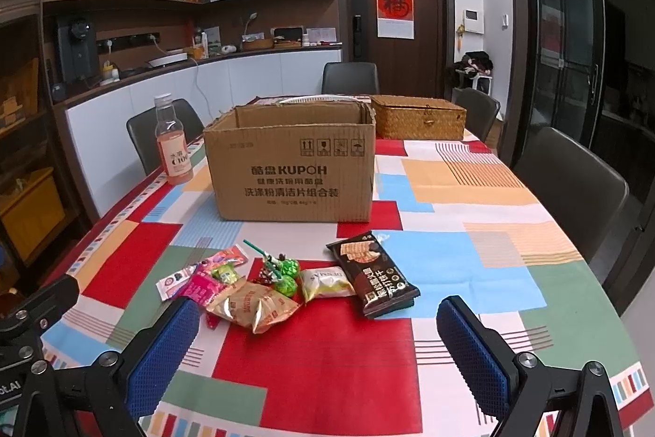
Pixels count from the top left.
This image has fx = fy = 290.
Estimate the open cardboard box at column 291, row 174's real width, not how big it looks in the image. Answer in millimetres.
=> roughly 227mm
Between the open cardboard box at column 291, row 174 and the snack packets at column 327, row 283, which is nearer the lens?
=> the snack packets
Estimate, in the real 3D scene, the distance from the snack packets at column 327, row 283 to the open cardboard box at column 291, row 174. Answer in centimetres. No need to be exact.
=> roughly 16cm
